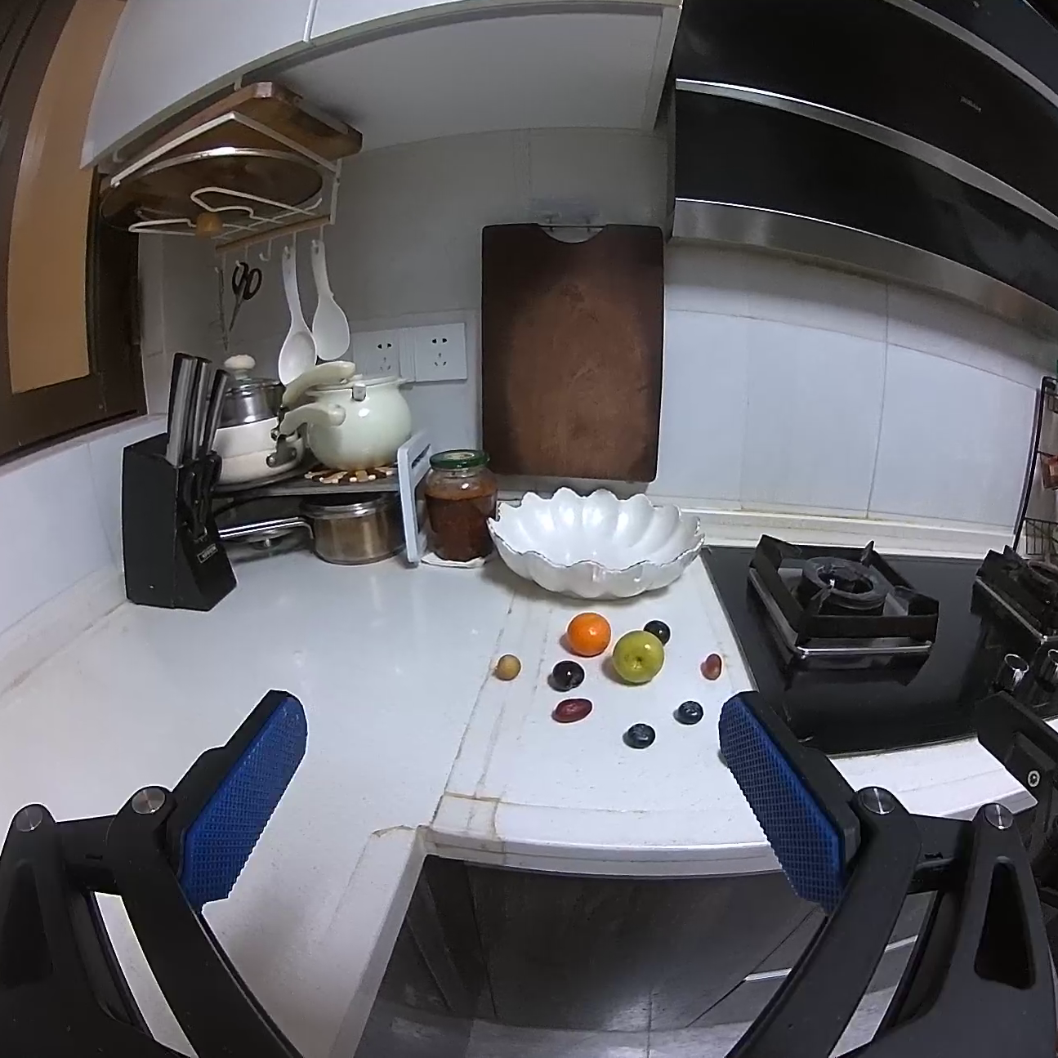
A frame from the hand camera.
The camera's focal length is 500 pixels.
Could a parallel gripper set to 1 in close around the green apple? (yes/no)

no

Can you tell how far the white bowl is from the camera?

roughly 29.3 in

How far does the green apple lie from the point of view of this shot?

roughly 17.2 in

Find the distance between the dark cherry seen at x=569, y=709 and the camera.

roughly 16.0 in

